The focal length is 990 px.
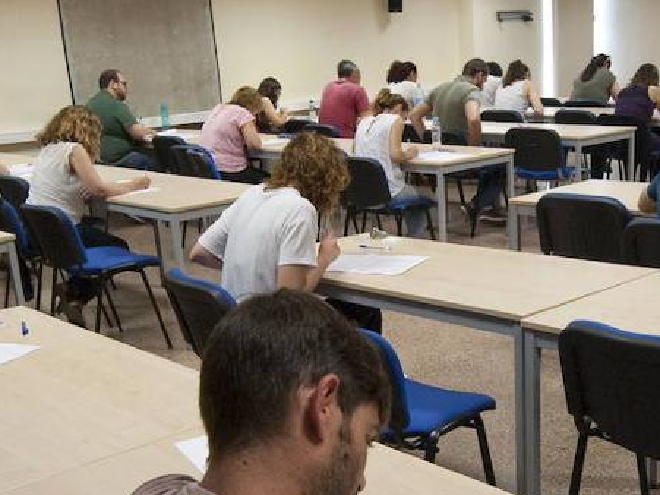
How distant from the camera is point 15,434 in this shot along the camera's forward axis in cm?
234

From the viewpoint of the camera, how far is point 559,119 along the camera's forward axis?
8.92 metres

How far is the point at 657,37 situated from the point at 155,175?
282 inches

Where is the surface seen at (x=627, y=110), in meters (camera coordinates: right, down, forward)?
(2.49, -1.14, 8.08)

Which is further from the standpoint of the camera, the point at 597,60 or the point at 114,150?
the point at 597,60

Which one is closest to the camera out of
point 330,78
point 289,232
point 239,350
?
point 239,350

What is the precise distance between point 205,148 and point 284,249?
4.55 meters

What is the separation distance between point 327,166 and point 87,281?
245 cm

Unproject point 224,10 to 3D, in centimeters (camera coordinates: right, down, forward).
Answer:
(-108, -251, 1107)

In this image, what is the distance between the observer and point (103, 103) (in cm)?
824

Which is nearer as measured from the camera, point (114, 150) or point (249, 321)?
point (249, 321)

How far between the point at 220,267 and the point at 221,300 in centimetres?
63

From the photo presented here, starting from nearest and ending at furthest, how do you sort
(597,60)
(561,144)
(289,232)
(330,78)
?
(289,232) < (561,144) < (597,60) < (330,78)

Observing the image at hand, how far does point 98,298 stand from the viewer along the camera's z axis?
18.2 ft

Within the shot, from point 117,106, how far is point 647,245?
5.40 meters

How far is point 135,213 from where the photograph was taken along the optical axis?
18.7 feet

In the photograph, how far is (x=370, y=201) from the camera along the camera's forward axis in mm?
6721

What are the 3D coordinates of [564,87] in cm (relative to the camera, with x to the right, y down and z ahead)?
(304, -206, 1261)

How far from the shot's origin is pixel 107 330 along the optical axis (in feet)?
19.4

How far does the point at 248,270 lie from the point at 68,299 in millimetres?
2357

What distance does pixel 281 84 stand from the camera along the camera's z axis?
11.8 metres

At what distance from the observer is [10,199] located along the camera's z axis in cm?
632

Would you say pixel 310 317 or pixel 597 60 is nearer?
pixel 310 317
